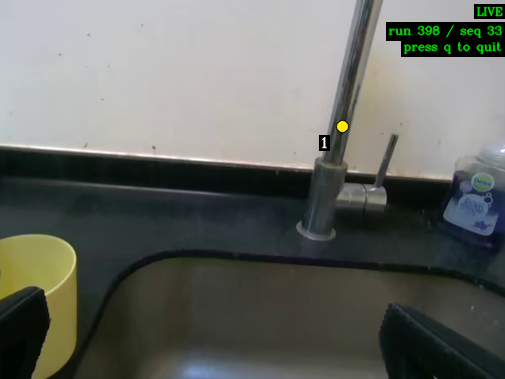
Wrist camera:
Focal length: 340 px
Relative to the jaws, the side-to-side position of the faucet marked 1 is five inches to the right.
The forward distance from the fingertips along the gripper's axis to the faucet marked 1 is twelve inches.
